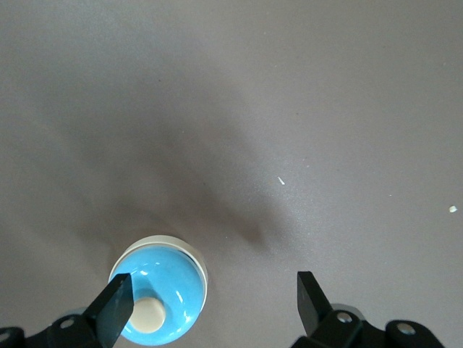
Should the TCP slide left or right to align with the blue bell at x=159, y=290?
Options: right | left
left
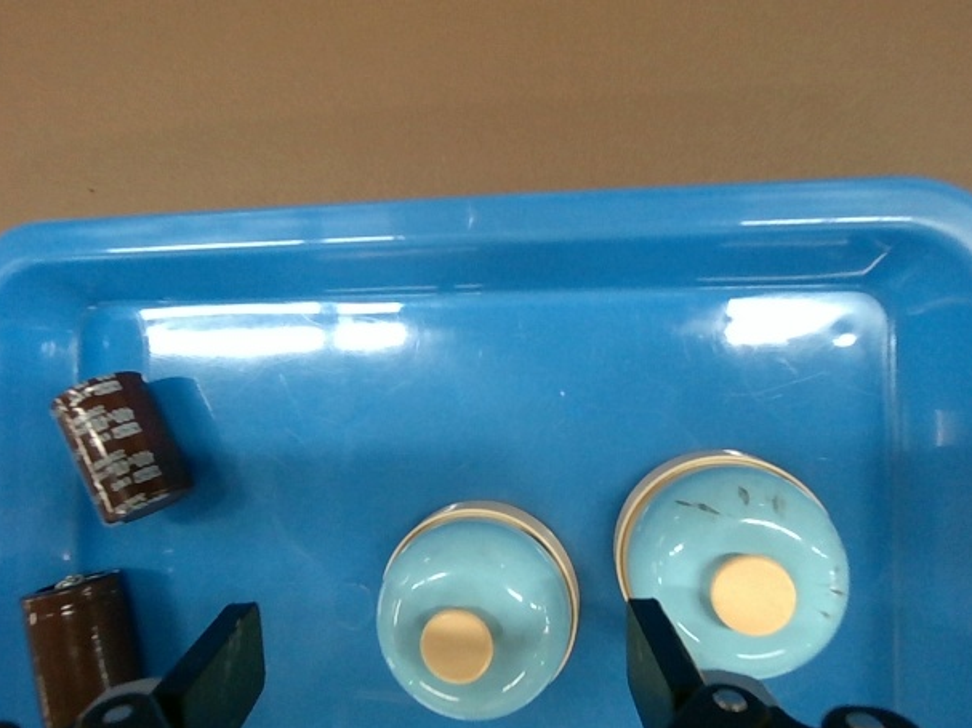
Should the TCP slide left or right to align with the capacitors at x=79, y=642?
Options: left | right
left
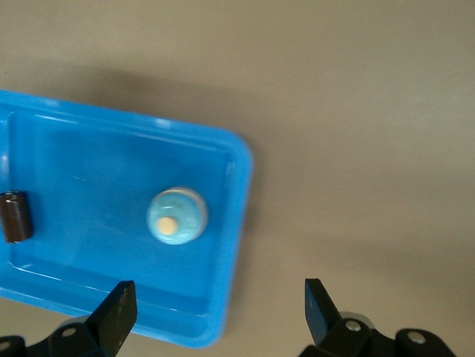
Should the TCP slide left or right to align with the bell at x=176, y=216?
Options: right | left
left
